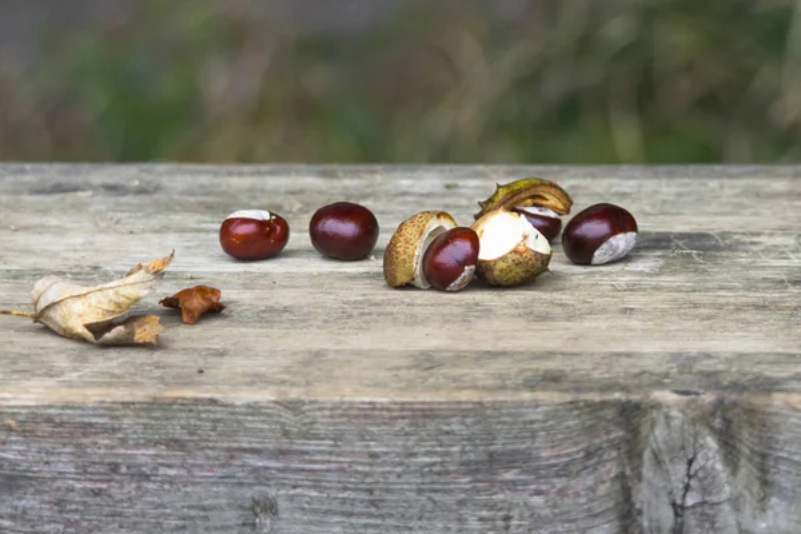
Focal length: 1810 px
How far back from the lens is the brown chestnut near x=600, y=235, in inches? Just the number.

30.4

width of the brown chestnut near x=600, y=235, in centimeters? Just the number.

3.3

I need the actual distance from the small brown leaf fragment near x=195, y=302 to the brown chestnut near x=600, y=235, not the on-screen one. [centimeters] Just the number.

18.5

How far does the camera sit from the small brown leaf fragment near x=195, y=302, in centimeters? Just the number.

69.2

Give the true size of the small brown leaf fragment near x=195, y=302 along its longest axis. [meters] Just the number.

0.023

